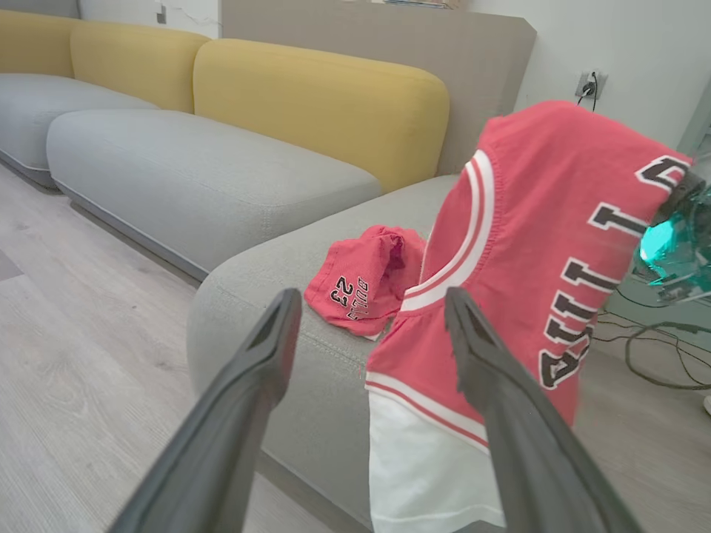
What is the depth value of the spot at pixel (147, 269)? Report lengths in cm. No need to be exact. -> 112 centimetres from the camera.
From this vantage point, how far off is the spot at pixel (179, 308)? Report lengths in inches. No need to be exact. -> I'd estimate 39 inches.
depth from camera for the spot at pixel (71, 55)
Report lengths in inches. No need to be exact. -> 82 inches, roughly.
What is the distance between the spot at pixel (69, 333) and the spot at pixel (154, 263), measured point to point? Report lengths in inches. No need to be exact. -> It comes to 13 inches.
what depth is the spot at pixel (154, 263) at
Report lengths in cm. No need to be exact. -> 114 centimetres.
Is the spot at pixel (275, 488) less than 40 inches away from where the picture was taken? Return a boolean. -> true
